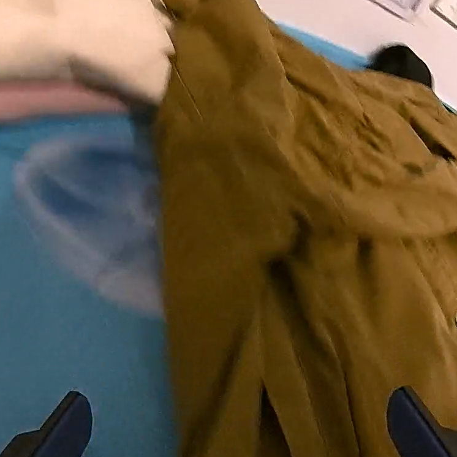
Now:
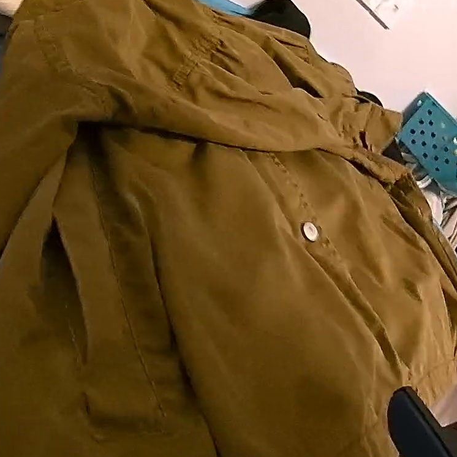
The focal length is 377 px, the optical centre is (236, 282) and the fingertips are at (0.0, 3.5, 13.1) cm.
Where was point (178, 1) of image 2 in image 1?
[318, 75]
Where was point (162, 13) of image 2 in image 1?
[304, 89]
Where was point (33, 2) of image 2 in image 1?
[181, 92]
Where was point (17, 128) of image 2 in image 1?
[198, 252]
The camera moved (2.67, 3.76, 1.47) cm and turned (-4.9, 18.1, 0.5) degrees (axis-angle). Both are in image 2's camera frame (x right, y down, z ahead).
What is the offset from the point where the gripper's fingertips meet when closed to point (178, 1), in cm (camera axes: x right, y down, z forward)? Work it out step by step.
Same point in image 1: (318, 75)
Lens distortion: too large to triangulate
Estimated depth ≈ 22.5 cm
Right of the camera ≈ -4.4 cm
Down from the camera ≈ -21.3 cm
From the fingertips = (right, down, depth) - fingertips = (-4.4, -21.3, 22.5) - (0.0, 3.5, 13.1) = (-4.4, -24.8, 9.4) cm
Between the fingers? no
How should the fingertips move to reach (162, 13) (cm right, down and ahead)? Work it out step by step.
Same point in image 1: (304, 89)
Lens distortion: too large to triangulate
Estimated depth ≈ 21.9 cm
Right of the camera ≈ -5.4 cm
Down from the camera ≈ -19.6 cm
From the fingertips = (right, down, depth) - fingertips = (-5.4, -19.6, 21.9) - (0.0, 3.5, 13.1) = (-5.4, -23.1, 8.8) cm
Between the fingers? no
